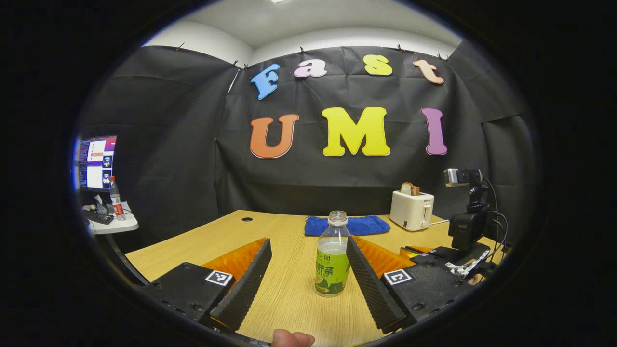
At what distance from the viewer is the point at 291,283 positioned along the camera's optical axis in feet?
0.801

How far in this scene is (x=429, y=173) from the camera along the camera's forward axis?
2.091 feet

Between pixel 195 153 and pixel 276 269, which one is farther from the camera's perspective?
pixel 195 153

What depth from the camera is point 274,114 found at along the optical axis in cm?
81.6

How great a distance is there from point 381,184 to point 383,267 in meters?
0.655

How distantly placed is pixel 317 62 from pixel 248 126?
0.696 m

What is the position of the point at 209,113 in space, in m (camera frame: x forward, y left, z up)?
(0.773, 0.639, 0.469)

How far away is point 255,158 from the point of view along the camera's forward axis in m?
0.809

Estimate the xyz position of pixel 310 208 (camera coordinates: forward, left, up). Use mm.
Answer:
(749, -10, -178)

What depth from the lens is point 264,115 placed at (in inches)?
32.66

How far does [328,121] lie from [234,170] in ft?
1.989

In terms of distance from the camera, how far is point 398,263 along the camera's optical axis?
8.0cm

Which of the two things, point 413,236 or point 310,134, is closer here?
point 413,236

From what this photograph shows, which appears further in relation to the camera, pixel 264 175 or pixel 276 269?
pixel 264 175

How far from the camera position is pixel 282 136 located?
0.790 metres

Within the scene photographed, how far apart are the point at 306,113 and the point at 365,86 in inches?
16.09

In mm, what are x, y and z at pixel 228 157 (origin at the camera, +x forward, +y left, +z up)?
(829, 475, 136)

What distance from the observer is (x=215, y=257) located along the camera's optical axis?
0.306 m

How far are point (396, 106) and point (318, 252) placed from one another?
86.8 centimetres

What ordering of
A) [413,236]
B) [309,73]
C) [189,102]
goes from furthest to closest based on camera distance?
[309,73] > [189,102] > [413,236]

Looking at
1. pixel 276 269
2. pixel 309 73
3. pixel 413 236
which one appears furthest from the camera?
pixel 309 73

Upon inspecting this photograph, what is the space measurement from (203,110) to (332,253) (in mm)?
1073

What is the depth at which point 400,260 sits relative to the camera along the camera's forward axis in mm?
83
